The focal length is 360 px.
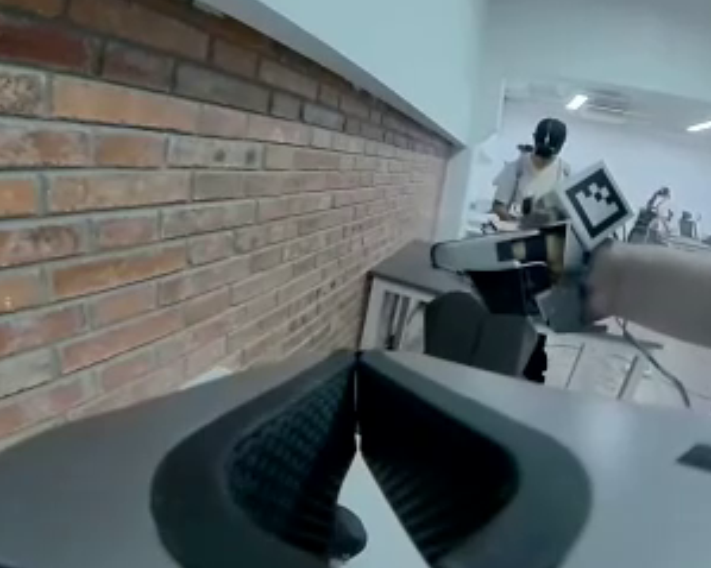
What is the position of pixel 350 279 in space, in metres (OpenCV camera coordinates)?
(-0.018, -0.017, 1.406)

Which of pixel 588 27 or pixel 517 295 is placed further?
pixel 588 27

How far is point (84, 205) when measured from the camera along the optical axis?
0.395m

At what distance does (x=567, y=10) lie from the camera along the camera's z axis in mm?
2070

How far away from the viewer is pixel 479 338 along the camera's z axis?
1.370m

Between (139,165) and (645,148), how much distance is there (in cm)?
700.0

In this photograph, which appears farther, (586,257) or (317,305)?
(317,305)

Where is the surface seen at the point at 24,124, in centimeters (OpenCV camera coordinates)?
(-37.2, -15.1, 28.4)

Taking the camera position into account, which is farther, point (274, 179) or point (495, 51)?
point (495, 51)

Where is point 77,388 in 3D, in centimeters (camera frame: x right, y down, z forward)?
(-40.5, 17.9, 47.0)

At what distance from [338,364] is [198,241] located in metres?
0.587

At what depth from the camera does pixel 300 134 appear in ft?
2.604

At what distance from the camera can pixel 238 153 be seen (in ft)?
2.060

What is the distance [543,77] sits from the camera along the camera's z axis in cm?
232.9

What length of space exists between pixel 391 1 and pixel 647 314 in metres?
0.839

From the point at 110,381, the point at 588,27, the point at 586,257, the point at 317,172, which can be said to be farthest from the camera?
the point at 588,27

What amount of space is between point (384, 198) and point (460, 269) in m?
1.217

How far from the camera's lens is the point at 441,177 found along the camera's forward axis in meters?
2.671

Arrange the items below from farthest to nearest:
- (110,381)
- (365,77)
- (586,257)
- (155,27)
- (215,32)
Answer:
1. (365,77)
2. (110,381)
3. (215,32)
4. (155,27)
5. (586,257)

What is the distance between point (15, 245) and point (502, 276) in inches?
21.62

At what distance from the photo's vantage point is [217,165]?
58.9 cm

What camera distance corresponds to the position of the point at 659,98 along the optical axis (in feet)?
7.083

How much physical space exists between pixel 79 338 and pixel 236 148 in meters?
0.415
